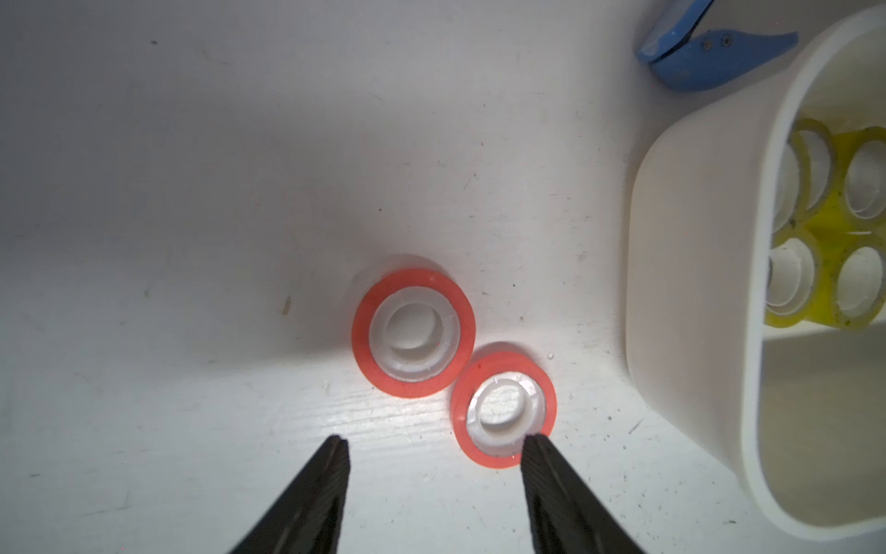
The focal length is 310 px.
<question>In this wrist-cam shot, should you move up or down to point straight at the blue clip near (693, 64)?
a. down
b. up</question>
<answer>b</answer>
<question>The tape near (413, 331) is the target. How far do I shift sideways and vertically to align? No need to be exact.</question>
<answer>0.01 meters to the left and 0.00 meters up</answer>
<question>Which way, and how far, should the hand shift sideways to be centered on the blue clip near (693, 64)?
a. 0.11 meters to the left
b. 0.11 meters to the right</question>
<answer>b</answer>
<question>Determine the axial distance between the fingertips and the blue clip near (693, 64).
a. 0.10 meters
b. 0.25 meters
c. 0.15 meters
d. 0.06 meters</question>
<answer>a</answer>
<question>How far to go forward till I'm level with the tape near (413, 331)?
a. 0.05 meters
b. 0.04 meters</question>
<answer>a</answer>
